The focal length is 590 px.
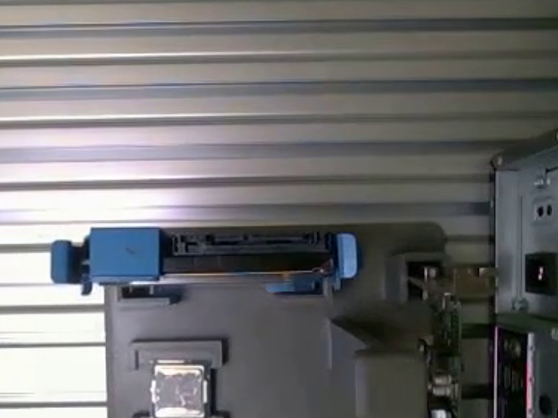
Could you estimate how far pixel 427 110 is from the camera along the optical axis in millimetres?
393

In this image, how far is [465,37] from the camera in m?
0.399

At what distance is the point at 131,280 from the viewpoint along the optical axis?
0.721 ft

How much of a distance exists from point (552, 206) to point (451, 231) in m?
0.065

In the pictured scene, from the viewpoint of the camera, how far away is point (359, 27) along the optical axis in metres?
0.396

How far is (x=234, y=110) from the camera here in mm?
387

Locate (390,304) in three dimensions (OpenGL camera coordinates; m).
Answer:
(0.070, -0.061, -0.373)

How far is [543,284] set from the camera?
34.2 centimetres

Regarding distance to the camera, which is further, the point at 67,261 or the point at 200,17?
the point at 200,17

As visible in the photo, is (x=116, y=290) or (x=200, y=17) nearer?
(x=116, y=290)

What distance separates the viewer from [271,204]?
382 mm

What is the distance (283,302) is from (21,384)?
178mm

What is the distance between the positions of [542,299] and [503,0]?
195mm

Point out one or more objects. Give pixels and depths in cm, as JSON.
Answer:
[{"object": "grey fixture tray", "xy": [264, 342], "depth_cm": 36.5}]

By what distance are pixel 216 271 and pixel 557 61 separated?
0.967ft

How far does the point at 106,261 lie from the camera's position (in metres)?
0.216

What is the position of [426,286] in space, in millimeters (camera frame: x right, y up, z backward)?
(79, -42, -319)

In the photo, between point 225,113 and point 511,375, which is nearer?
point 511,375
